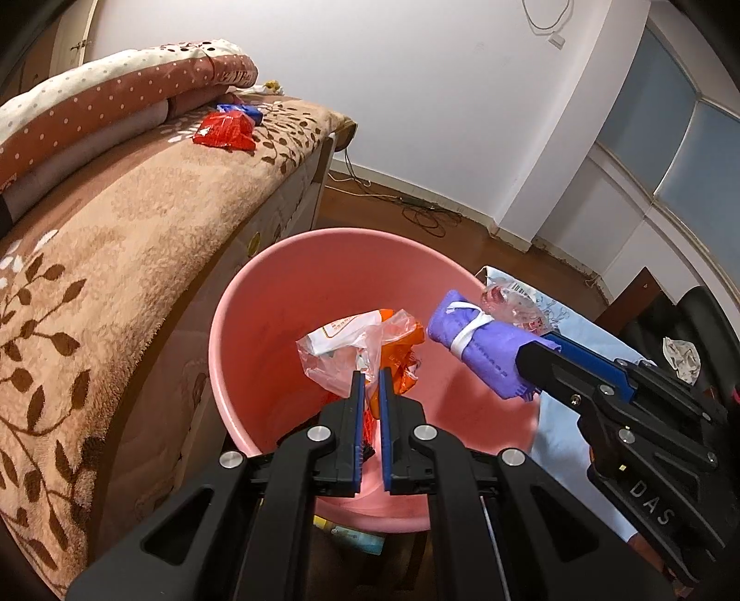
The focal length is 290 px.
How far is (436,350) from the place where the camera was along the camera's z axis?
11.20 inches

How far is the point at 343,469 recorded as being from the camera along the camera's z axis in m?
0.069

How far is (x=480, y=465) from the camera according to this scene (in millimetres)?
70

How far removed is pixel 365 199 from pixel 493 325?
1.411m

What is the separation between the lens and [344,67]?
3.672ft

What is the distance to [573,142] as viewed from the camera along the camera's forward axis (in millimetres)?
1110

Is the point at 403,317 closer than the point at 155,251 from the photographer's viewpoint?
Yes

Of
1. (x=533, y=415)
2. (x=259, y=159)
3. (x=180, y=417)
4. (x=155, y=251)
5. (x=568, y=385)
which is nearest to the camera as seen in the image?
(x=568, y=385)

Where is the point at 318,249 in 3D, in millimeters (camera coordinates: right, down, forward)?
(-43, -45, 228)

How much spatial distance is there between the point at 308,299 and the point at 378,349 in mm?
142

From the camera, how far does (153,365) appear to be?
0.532ft

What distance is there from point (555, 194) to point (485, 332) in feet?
5.748

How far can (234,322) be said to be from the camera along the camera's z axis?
16.2cm

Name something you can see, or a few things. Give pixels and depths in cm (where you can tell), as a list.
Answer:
- pink bucket [240, 334]: 17.6 cm
- red wrapper [227, 131]: 31.3 cm
- purple cloth roll [476, 341]: 15.1 cm
- bed [139, 230]: 18.5 cm
- blue packet [244, 109]
- clear snack wrapper [514, 305]

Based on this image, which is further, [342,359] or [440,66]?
[440,66]

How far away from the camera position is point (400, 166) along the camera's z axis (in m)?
1.531

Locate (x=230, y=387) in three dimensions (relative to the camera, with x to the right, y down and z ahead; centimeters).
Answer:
(-7.3, 4.3, 13.1)

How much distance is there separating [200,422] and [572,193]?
2.249 meters
